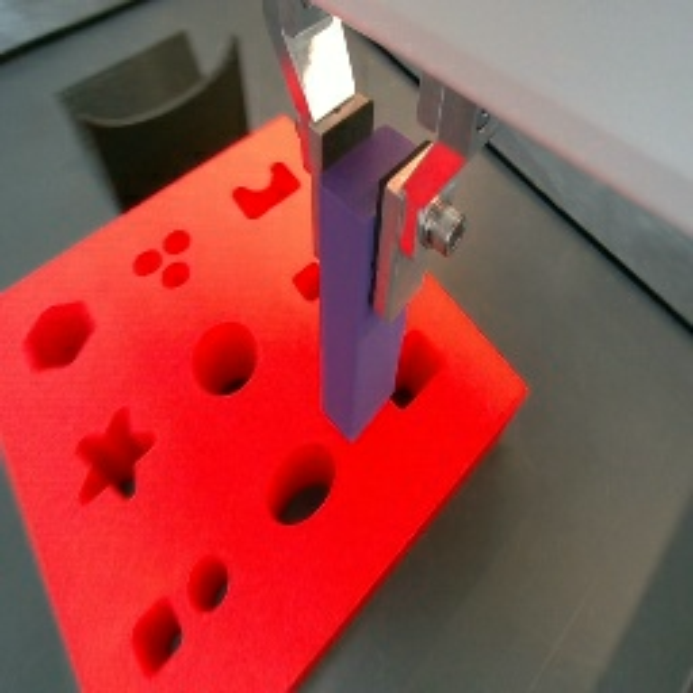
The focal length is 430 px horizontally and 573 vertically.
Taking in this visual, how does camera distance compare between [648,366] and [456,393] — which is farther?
[648,366]

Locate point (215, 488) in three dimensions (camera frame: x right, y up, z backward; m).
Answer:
(-0.059, -0.050, -0.203)

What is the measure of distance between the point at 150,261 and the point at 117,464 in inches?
3.74

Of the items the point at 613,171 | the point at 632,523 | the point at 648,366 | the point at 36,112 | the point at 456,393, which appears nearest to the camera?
the point at 613,171

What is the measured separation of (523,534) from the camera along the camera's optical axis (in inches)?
9.76

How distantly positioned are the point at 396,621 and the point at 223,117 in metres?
0.301

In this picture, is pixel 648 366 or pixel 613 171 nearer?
pixel 613 171

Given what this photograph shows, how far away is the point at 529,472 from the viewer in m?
0.263

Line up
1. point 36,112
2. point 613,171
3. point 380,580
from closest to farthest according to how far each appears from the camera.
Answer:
1. point 613,171
2. point 380,580
3. point 36,112

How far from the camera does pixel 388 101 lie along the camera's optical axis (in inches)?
16.13

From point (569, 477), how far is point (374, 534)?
14.3cm

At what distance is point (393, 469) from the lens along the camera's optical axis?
211 mm

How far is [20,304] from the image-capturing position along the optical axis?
0.243 m

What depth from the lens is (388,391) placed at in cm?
19.7

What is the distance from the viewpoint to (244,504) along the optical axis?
7.91 inches

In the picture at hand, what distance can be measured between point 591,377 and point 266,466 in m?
0.228

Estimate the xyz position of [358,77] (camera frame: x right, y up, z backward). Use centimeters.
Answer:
(2.0, 20.5, -42.3)

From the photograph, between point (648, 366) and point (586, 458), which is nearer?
point (586, 458)

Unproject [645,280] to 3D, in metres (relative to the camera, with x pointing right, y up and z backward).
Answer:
(0.234, 0.040, -0.320)

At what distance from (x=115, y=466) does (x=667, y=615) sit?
12.13 inches

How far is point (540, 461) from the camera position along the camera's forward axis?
0.874 ft

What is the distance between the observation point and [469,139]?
3.72 inches

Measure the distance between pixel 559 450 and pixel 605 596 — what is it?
0.216 feet
